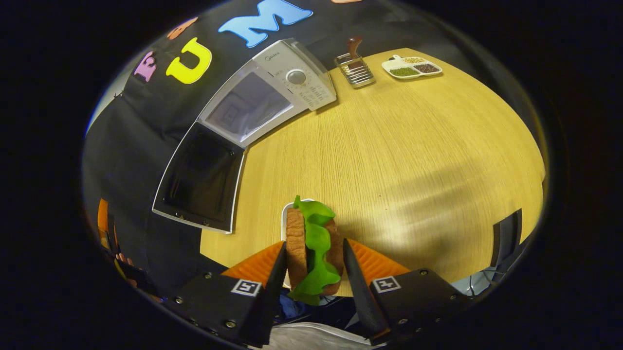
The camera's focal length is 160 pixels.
### If I'm looking through this camera, how far away is the spot at x=185, y=173? Tell me briefly.
Roughly 30.2 cm.

### With the spot at x=237, y=103 as zero, what's the depth of the spot at x=214, y=85? Tell me briefly.
My estimate is 15.4 cm.

### Looking at this photo, is the spot at x=219, y=112 farther from the camera than the spot at x=422, y=160? (yes/no)
Yes.

### Find the distance between the spot at x=433, y=222 and the camera. Tell me briefly.
Maybe 14.9 cm.

### How far does the camera sit from the spot at x=330, y=79? Tell me briefly.
Approximately 39.0 cm.

